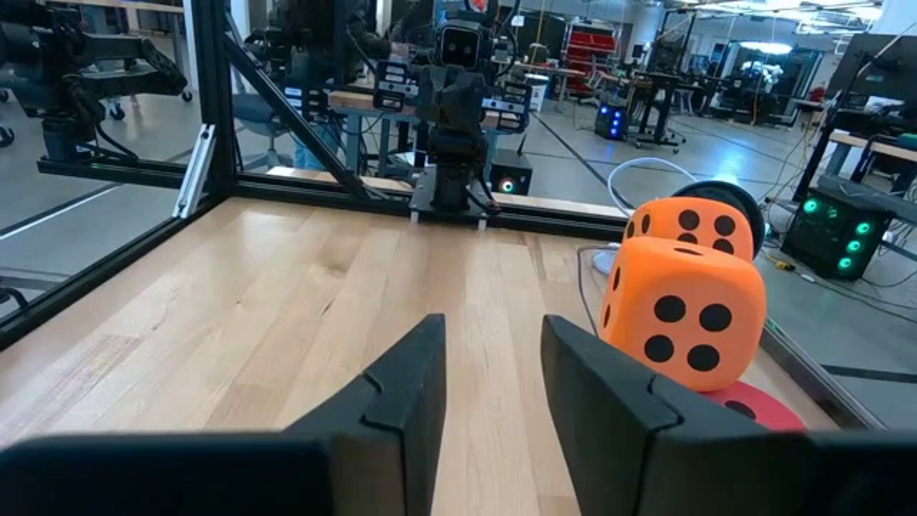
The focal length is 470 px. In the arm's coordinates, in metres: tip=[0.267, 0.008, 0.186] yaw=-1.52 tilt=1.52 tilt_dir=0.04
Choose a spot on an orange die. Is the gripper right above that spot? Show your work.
Orange die: at (685, 220)
Where the gripper would land: below the image
Error right in the image ≈ 0.166 m
Error up in the image ≈ 0.237 m
Image right, in the arm's axes = (cos(yaw), sin(yaw)) = (cos(-1.52), sin(-1.52)) = (0.051, -0.999)
Image up, in the arm's axes = (-sin(yaw), cos(yaw)) = (0.999, 0.051)
Move = error right × image right + error up × image up = 0.166 × (0.051, -0.999) + 0.237 × (0.999, 0.051) = (0.245, -0.154) m
Target = tip + move = (0.267, 0.008) + (0.245, -0.154) = (0.512, -0.146) m
Length of the move = √(0.245² + (-0.154)²) = 0.289 m
Lined up (within 0.02 m)? 0.289 ≥ 0.02, so no
